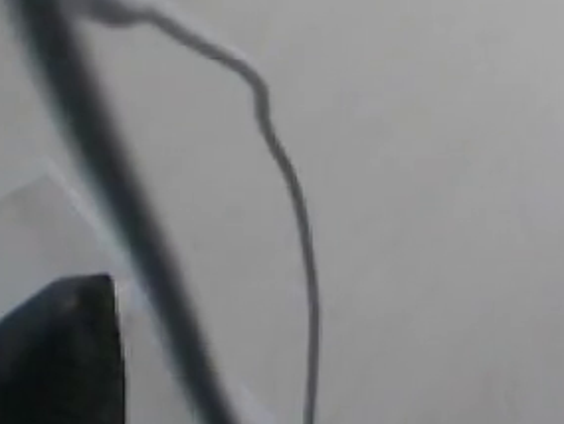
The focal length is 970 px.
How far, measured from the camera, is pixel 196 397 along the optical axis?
0.426 meters

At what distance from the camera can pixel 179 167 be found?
499 millimetres

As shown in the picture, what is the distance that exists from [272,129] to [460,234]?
112 mm

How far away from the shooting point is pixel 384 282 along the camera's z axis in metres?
0.453

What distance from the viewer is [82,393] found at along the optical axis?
11.3 cm

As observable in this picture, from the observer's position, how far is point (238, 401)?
0.427 m

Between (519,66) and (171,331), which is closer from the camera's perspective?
(171,331)

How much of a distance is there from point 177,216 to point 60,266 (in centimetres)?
5.6

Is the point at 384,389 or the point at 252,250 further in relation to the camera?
the point at 252,250

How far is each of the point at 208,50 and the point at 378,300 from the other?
0.180 m

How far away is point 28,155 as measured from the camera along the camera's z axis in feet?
1.678

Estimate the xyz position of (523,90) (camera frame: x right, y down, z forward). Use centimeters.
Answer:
(12.9, -6.4, 51.1)

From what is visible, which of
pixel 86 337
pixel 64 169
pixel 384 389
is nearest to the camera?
pixel 86 337

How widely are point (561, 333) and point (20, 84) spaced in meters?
0.309

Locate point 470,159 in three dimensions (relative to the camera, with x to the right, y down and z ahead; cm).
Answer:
(9.5, -2.6, 48.8)

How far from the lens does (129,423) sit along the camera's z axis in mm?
427

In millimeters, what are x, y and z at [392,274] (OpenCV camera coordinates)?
(51, 29, 455)

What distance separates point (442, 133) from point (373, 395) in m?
0.145

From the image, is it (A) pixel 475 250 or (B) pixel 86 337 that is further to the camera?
(A) pixel 475 250

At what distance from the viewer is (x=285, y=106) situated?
1.697 feet

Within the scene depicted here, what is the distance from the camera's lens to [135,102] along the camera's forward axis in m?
0.527

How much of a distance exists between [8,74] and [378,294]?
0.240m

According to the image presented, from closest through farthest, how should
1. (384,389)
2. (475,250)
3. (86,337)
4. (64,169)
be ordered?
(86,337)
(384,389)
(475,250)
(64,169)
